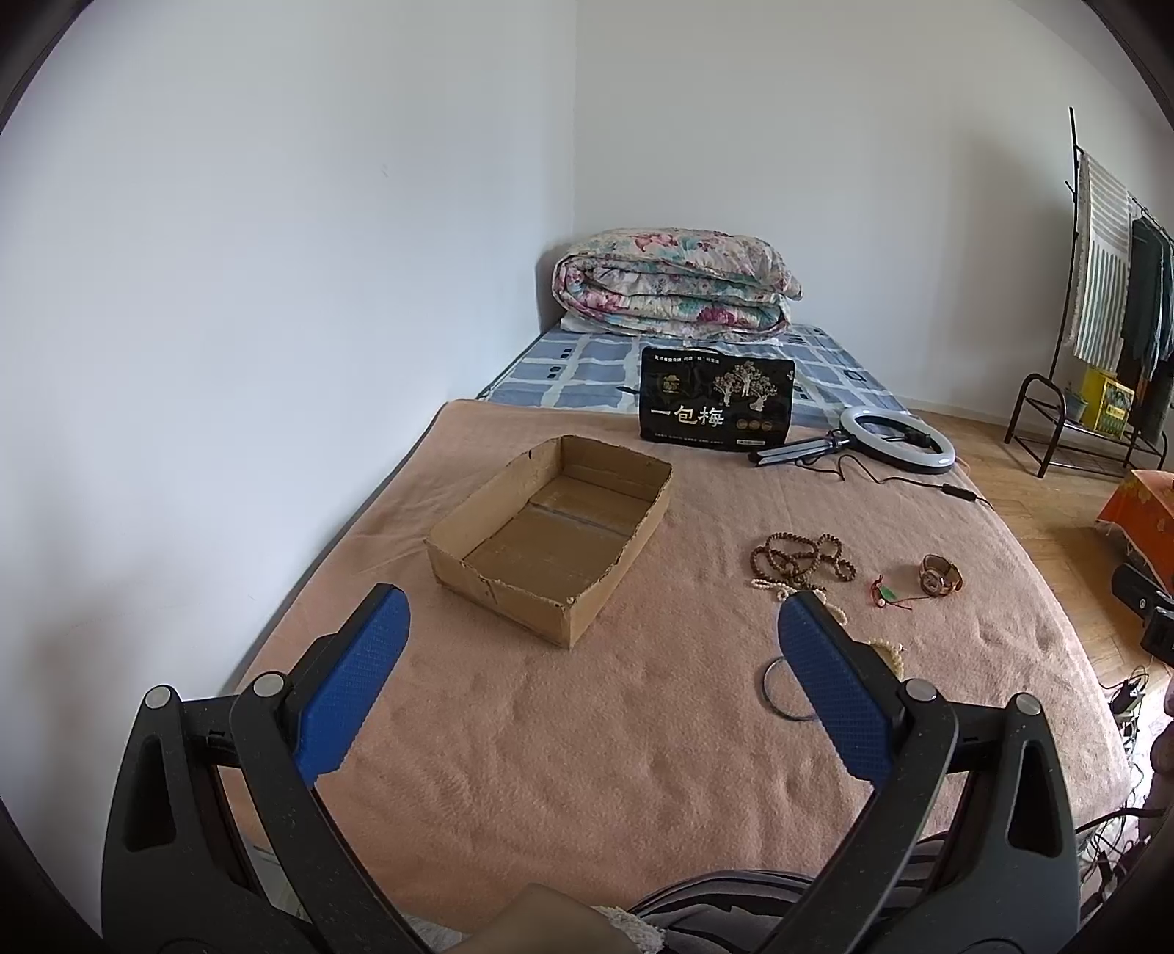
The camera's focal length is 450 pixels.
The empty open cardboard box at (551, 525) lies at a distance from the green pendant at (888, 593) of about 401 millimeters.
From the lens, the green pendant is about 410 millimeters away.
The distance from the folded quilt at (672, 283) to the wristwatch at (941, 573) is 1068 millimeters.
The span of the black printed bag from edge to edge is 150 millimeters.
